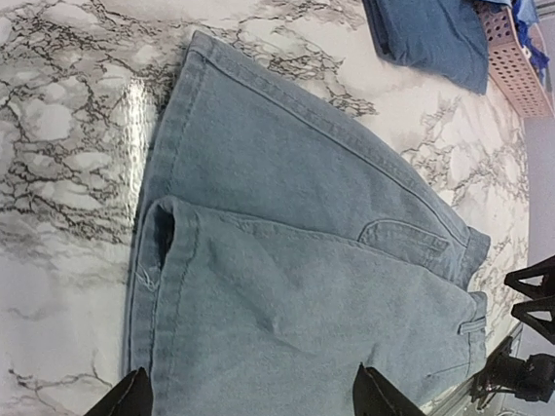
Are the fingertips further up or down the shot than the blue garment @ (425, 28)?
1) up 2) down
2) down

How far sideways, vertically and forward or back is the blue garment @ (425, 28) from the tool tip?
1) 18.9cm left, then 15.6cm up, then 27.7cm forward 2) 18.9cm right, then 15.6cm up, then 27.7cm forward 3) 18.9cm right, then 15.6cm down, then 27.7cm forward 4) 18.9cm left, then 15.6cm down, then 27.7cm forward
2) 18.9cm right, then 15.6cm up, then 27.7cm forward

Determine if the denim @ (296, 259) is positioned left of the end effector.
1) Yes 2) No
2) No

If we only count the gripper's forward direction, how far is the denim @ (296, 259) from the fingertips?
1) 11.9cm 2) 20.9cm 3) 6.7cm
1) 11.9cm

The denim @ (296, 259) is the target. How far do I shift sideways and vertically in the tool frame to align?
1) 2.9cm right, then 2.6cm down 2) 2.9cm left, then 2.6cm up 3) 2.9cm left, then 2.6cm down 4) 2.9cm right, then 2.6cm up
1) 2.9cm right, then 2.6cm down

